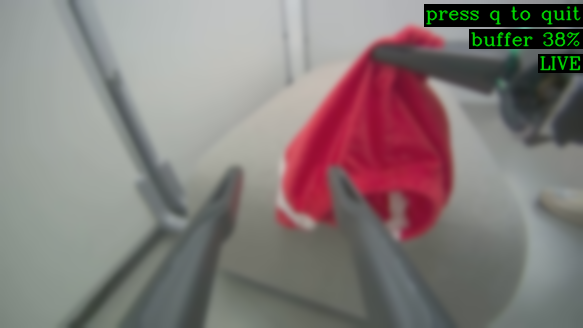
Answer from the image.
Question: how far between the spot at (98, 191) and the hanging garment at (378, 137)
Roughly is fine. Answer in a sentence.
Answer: Taking depth into account, the spot at (98, 191) and the hanging garment at (378, 137) are 62cm apart.

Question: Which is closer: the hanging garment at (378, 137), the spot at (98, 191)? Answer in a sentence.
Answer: Between the hanging garment at (378, 137) and the spot at (98, 191), the lens is nearest to the hanging garment at (378, 137).

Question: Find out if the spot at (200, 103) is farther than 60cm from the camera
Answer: Yes.

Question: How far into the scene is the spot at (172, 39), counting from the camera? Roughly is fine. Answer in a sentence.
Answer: The spot at (172, 39) appears at a camera distance of 64cm.

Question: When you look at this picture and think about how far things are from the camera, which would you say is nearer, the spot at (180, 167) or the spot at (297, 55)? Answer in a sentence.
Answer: Weighing the spot at (180, 167) against the spot at (297, 55) for camera distance, the nearer is the spot at (180, 167).

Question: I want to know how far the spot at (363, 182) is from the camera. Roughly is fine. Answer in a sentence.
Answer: The spot at (363, 182) has a depth from the camera of 18cm.

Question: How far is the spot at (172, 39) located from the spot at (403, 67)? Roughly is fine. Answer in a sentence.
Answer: The spot at (172, 39) and the spot at (403, 67) are 70cm apart.

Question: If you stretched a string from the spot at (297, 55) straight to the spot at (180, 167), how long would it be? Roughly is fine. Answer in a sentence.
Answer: The distance of the spot at (297, 55) from the spot at (180, 167) is about 106cm.

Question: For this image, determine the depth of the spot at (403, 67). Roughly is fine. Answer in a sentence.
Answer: The image puts the spot at (403, 67) at a depth of 15cm.

